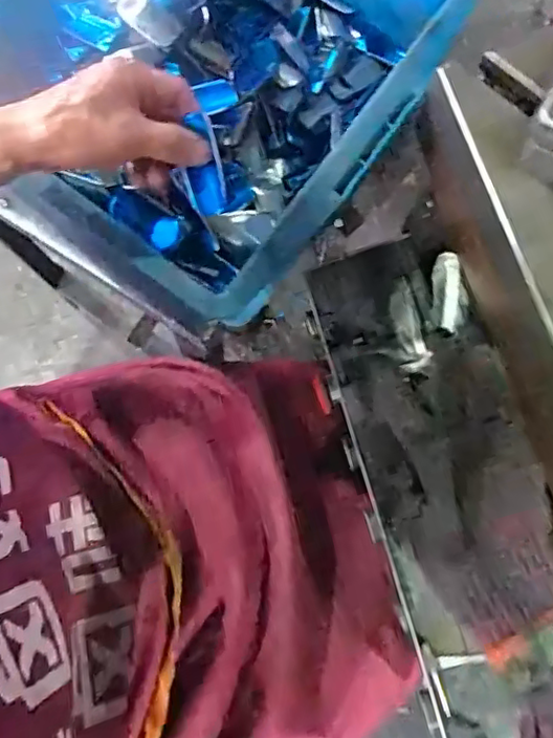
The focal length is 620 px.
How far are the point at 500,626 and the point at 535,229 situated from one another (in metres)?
0.268

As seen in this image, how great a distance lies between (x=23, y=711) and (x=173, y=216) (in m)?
0.307

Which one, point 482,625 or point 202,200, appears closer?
point 202,200

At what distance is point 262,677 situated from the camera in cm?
55.0

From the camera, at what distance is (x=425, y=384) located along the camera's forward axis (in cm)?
50.0

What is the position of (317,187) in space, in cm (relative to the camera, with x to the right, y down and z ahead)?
(3.0, -13.5, 43.3)

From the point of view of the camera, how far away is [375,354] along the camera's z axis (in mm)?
512

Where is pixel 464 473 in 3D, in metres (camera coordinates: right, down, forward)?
(0.139, 0.067, 0.496)

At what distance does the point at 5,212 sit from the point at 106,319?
556 mm

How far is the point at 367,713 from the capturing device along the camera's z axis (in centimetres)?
63.2

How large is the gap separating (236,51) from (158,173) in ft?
0.682

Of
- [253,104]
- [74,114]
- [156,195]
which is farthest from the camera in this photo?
[253,104]

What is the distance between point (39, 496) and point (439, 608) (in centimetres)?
29.5

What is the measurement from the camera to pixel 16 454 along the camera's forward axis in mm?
406

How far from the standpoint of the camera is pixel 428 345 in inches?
19.46

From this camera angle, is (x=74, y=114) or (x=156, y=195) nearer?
(x=74, y=114)

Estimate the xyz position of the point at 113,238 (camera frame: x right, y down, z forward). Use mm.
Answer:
(-129, -107, 482)

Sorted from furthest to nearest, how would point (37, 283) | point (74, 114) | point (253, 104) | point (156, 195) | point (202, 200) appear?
point (37, 283) → point (253, 104) → point (156, 195) → point (202, 200) → point (74, 114)

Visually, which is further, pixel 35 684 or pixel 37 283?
pixel 37 283

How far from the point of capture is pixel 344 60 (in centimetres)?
56.1

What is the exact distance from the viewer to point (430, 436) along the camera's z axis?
1.656 ft

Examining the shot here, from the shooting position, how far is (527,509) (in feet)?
1.582

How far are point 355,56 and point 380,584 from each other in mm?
507
